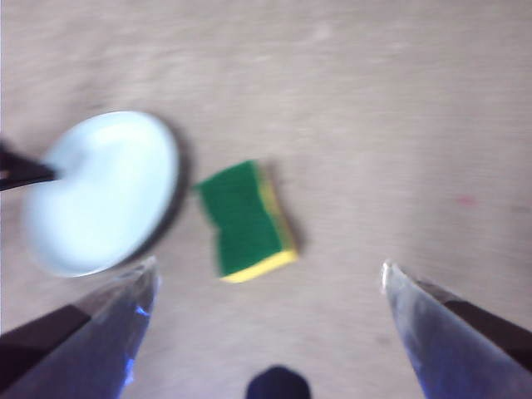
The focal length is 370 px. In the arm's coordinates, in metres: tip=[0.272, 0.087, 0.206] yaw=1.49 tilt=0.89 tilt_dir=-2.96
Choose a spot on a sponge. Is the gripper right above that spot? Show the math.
Sponge: pixel (255, 245)
Spot straight below the gripper: (344, 340)
Error right in the image ≈ -0.065 m
Error up in the image ≈ 0.074 m
Image right, in the arm's axes = (cos(yaw), sin(yaw)) = (cos(1.49), sin(1.49)) = (0.081, 0.997)
Image up, in the arm's axes = (-sin(yaw), cos(yaw)) = (-0.997, 0.081)
Move = error right × image right + error up × image up = -0.065 × (0.081, 0.997) + 0.074 × (-0.997, 0.081) = (-0.079, -0.059) m
Goal = tip + move = (0.272, 0.087) + (-0.079, -0.059) = (0.193, 0.028) m
Length of the move = √((-0.079)² + (-0.059)²) = 0.099 m
Lined up (within 0.02 m)? 0.099 ≥ 0.02, so no
